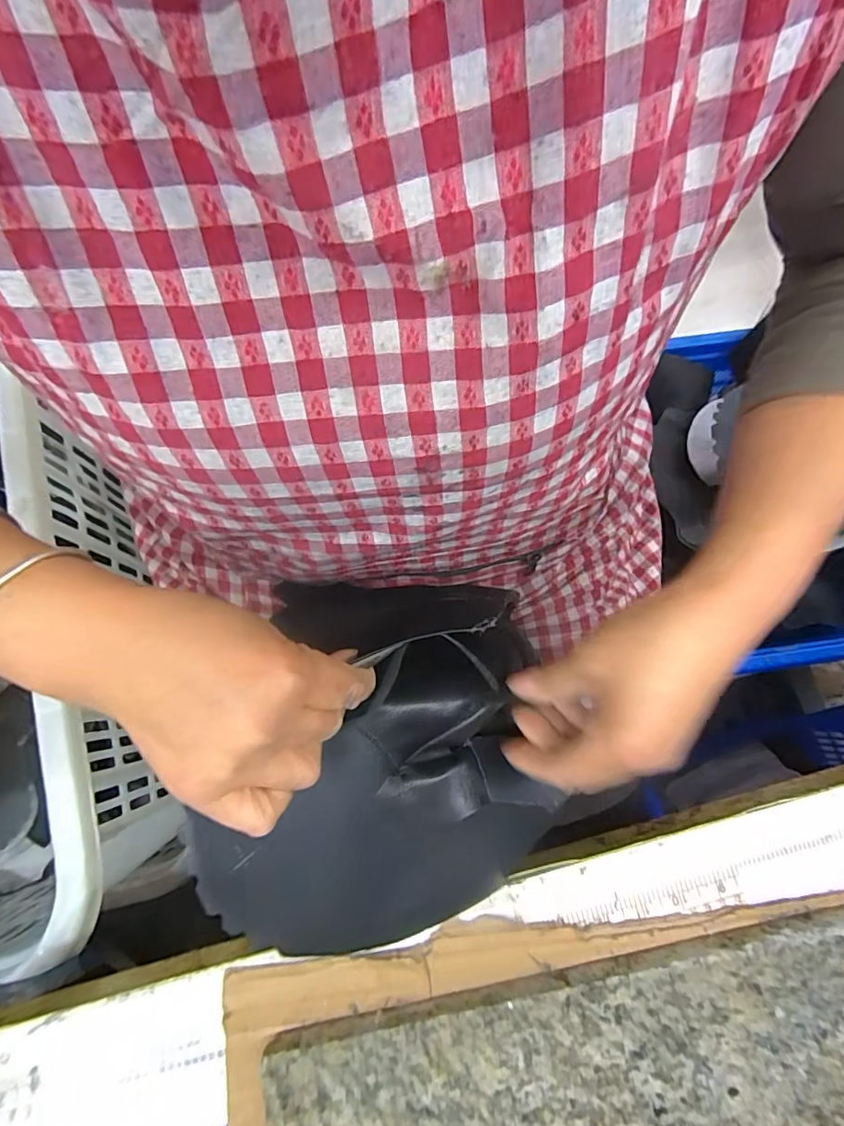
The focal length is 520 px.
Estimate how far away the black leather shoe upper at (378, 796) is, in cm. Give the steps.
Edge pixels: (188, 811), (558, 808)
True size ≈ 22.3 cm
Size in pixels = √((558 − 188)² + (811 − 808)²) = 370 px
Distance from the camera = focal length × true size / size in pixels = 520 × 22.3 / 370 = 31.3 cm
